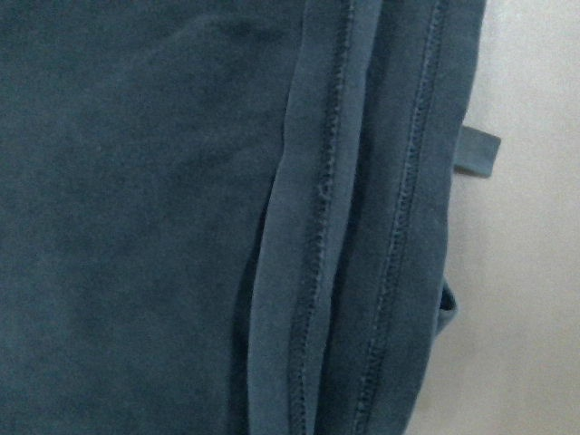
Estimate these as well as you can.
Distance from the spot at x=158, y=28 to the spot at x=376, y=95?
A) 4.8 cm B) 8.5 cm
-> B
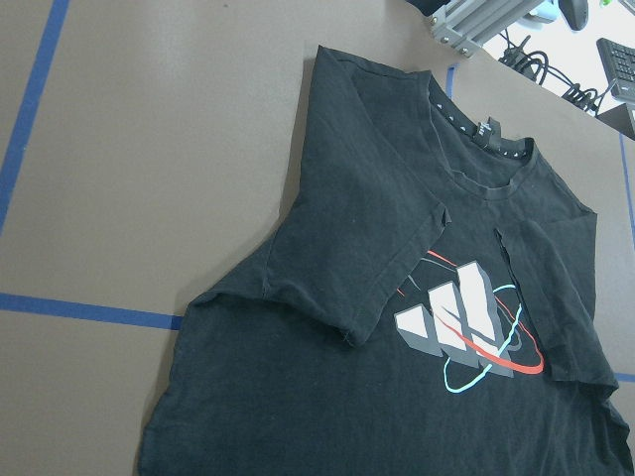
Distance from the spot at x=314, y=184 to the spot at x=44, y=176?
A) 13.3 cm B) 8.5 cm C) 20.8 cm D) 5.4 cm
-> C
